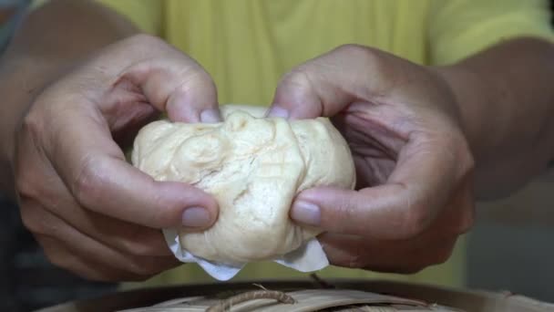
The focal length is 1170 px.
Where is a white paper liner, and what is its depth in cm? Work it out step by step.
Position in the image: (225, 273)
Opposite edges: (170, 249), (327, 260)
Span in pixels = √((327 − 170)² + (260 − 249)²) = 157 px
Physical span ≈ 7.2 cm
Distance = focal length × physical span ÷ span in pixels = 1170 × 7.2 ÷ 157 = 53.7 cm
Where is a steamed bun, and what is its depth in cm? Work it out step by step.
Position in the image: (247, 177)
Opposite edges: (134, 164), (353, 184)
Span in pixels = √((353 − 134)² + (184 − 164)²) = 220 px
Physical span ≈ 9.7 cm
Distance = focal length × physical span ÷ span in pixels = 1170 × 9.7 ÷ 220 = 51.6 cm
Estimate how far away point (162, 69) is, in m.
0.537
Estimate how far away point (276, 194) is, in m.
0.499
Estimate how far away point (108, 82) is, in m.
0.546
